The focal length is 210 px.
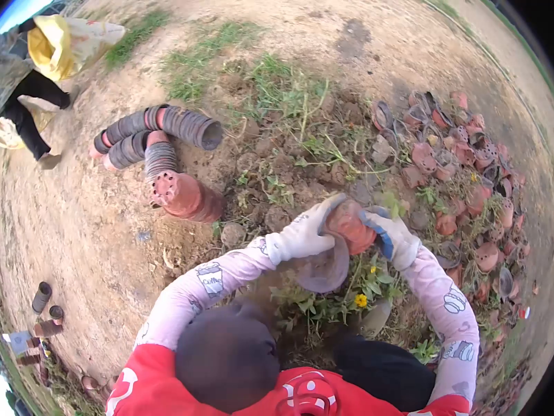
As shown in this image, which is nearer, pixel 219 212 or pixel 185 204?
pixel 185 204

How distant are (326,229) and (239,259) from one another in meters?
0.17

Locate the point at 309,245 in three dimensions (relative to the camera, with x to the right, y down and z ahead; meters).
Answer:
(0.055, 0.062, 0.353)

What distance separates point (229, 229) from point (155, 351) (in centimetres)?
41.8

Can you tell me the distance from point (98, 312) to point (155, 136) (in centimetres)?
80.5

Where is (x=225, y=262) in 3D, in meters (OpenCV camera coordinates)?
(-0.085, 0.089, 0.336)

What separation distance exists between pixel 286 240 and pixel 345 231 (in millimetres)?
107

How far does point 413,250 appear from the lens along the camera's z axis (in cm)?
29.0

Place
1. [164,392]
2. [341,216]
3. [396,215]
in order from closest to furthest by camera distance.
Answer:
[164,392] → [396,215] → [341,216]

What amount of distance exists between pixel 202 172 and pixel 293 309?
1.604 feet

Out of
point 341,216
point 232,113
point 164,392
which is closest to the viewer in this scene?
point 164,392

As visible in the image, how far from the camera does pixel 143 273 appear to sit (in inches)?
24.22

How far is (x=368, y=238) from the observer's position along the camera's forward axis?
0.35m

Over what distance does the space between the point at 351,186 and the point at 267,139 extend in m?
0.26

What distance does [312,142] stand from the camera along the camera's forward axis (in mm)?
495

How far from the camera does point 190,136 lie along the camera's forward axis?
0.58 metres

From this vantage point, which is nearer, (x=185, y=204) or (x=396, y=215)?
(x=396, y=215)

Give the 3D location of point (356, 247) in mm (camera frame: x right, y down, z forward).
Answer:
(147, 70, 365)

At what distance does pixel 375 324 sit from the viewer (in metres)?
0.49

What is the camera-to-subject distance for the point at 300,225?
1.196 ft

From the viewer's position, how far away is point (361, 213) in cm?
34.1

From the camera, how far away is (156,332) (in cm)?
19.4

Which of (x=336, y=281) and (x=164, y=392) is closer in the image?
(x=164, y=392)
